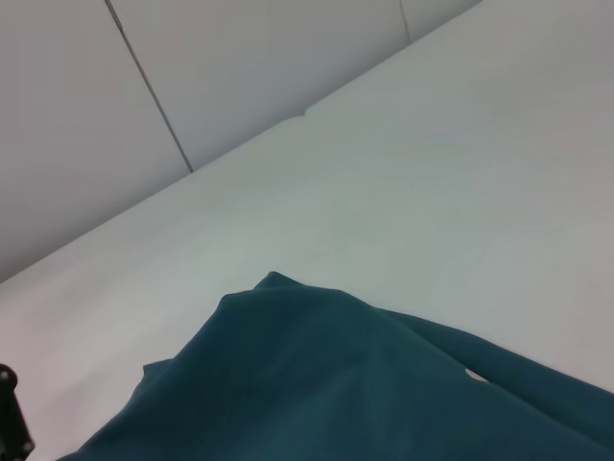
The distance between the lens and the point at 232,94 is 73.3 centimeters.
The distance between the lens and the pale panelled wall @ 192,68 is 69.6 centimeters.
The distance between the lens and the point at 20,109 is 60.8 centimeters.
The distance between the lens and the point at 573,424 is 25.7 centimeters.
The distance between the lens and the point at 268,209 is 55.8 centimeters.
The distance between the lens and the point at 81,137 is 65.0 centimeters.
